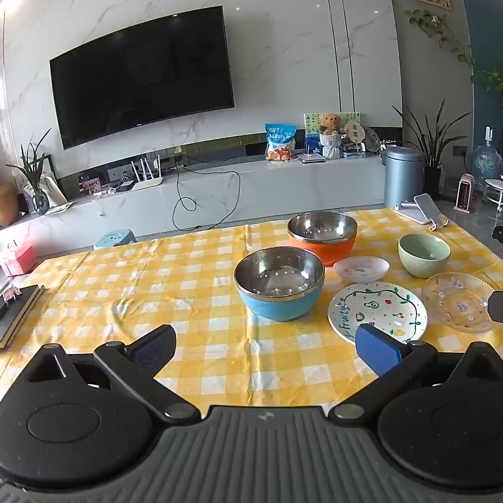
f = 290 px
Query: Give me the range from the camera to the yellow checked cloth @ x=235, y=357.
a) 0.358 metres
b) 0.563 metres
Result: a
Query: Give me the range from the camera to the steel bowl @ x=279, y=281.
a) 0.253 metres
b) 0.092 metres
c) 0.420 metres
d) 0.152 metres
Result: c
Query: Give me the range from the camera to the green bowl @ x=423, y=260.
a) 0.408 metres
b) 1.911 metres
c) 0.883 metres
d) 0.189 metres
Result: a
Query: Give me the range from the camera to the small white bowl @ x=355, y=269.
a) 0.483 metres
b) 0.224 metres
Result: a
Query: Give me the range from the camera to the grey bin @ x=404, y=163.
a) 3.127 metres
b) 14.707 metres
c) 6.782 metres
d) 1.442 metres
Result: d
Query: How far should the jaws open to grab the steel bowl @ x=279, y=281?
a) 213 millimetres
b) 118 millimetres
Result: b
